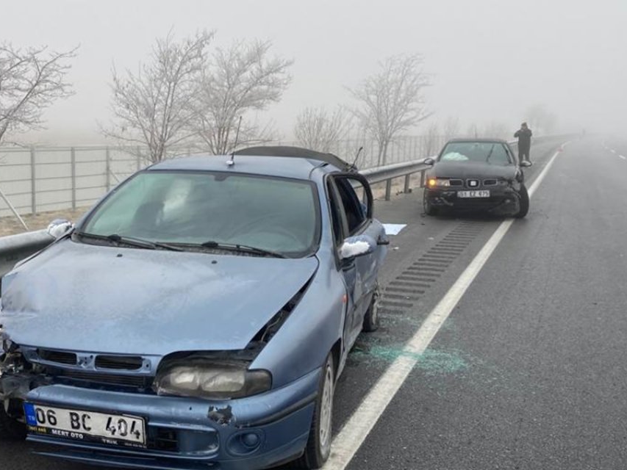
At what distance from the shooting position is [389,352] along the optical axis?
4.94m

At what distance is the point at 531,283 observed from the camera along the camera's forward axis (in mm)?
7300

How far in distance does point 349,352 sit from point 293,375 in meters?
2.08

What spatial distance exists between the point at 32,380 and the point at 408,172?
13.6 metres

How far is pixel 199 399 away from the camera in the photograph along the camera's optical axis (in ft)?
8.66

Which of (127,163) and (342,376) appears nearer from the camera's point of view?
(342,376)

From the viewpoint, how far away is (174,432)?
103 inches

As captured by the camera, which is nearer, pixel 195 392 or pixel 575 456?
pixel 195 392

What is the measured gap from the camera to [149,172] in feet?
14.6

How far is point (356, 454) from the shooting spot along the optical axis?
132 inches

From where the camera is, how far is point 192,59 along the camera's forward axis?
1487cm

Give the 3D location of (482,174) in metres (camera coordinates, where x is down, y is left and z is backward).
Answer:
(-1.11, -3.10, -12.29)

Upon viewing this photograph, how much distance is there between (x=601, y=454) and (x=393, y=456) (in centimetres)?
110

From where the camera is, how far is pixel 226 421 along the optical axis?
8.53ft

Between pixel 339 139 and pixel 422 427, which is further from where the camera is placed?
pixel 339 139

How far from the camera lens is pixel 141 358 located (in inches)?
104

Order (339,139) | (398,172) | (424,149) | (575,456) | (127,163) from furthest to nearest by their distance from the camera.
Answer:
(424,149)
(339,139)
(127,163)
(398,172)
(575,456)

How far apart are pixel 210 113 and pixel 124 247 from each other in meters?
13.1

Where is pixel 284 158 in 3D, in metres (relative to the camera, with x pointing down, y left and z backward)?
(-0.56, 0.22, -4.90)

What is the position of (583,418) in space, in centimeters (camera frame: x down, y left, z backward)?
(107, -158, -391)

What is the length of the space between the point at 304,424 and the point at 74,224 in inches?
87.1

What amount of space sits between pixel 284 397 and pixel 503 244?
7.66m

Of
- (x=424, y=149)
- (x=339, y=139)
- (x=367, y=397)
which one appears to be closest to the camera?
(x=367, y=397)
